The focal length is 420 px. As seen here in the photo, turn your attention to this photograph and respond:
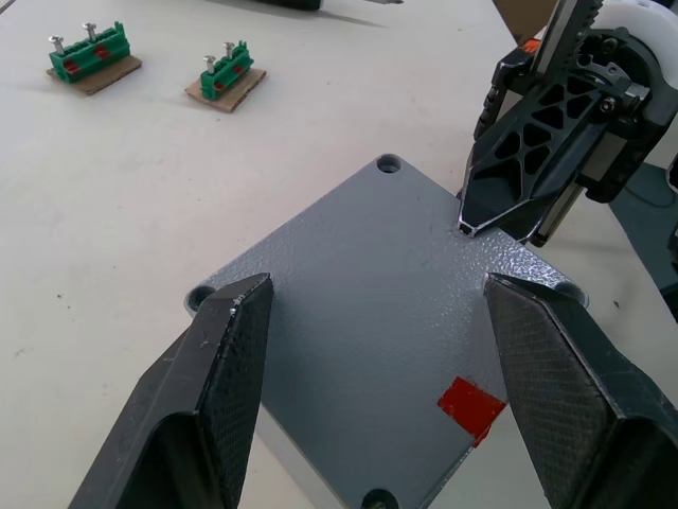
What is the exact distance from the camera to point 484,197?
0.381ft

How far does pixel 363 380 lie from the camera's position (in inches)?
3.70

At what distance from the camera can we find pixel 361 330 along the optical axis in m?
0.10

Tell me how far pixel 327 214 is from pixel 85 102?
7.57 inches

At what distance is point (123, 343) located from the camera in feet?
0.50

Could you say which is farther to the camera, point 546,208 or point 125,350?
point 125,350

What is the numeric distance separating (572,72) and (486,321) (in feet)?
0.32

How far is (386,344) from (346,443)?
0.079 feet

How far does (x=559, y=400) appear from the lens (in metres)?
0.07

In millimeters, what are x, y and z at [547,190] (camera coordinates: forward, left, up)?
(117, -59, 18)

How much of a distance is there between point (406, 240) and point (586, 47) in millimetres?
106

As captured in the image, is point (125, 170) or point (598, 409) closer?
point (598, 409)

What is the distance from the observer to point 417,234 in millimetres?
116

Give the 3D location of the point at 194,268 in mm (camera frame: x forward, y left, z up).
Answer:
(178, 63, -7)

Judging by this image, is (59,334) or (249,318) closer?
(249,318)

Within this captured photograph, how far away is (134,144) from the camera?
0.22 meters

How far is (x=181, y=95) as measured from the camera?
0.25 m

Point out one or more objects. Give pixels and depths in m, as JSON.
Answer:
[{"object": "lid", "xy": [371, 317], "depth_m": 0.103}]
